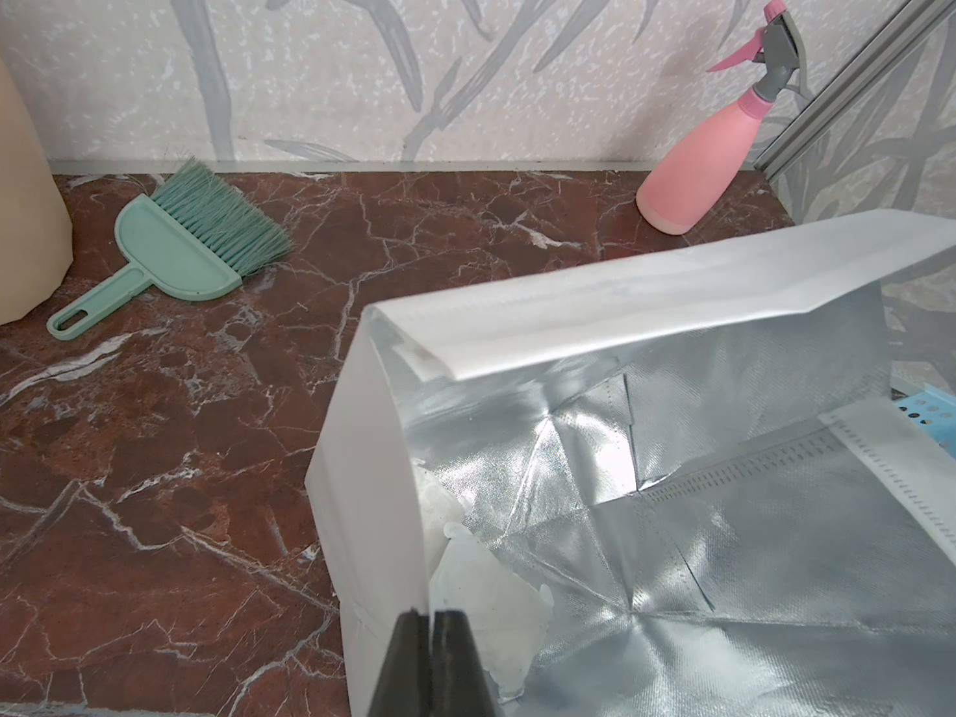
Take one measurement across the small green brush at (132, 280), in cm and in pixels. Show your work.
Physical span ≈ 19.1 cm
Opposite edges: (55, 336), (246, 200)
Apparent span = √((246 − 55)² + (336 − 200)²) = 234 px
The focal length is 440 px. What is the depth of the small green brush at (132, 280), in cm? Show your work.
Depth = focal length × physical span ÷ apparent span = 440 × 19.1 ÷ 234 = 35.9 cm
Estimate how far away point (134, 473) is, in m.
0.317
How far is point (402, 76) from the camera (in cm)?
45.1
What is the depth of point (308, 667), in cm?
29.5
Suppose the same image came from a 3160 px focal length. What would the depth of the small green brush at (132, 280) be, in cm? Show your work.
Depth = focal length × physical span ÷ apparent span = 3160 × 19.1 ÷ 234 = 257.9 cm
